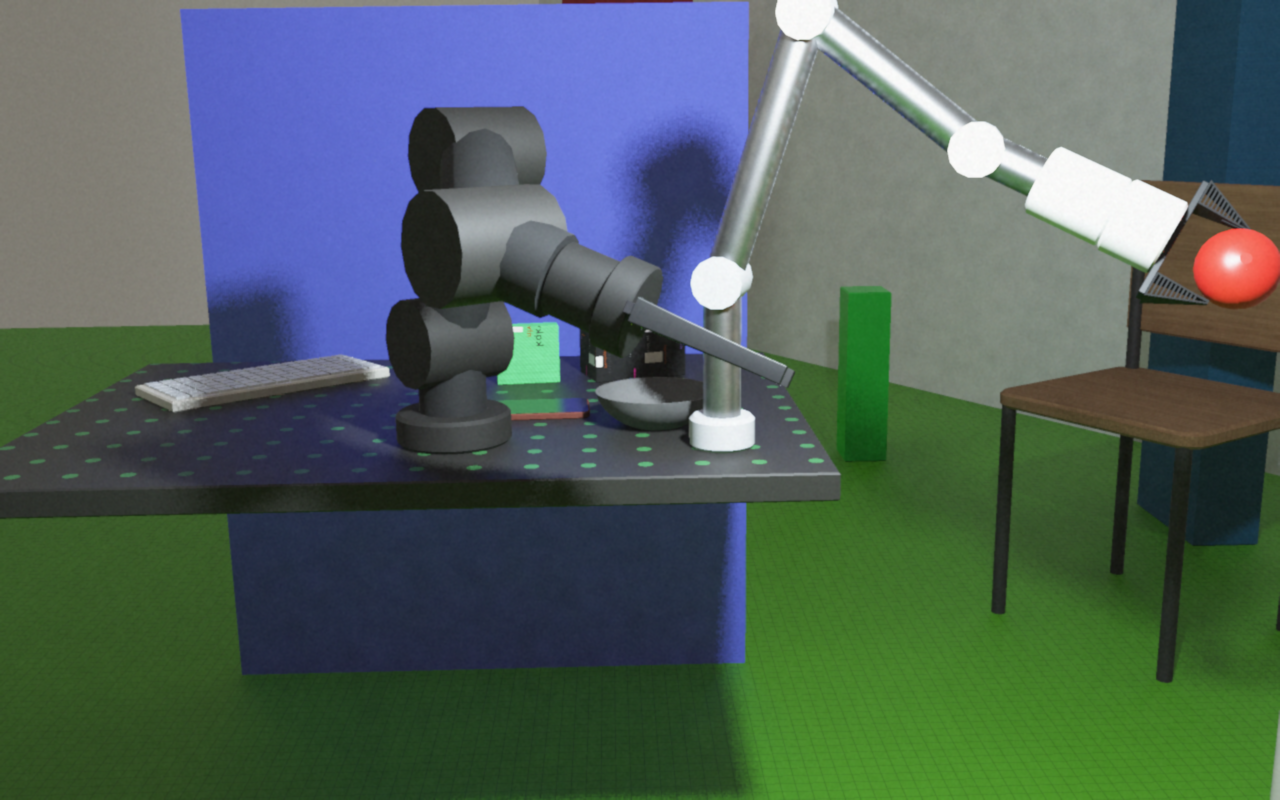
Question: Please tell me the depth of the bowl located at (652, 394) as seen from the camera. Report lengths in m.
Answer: ~1.51 m

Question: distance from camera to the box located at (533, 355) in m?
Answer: ~1.68 m

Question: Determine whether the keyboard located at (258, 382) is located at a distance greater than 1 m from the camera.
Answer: Yes

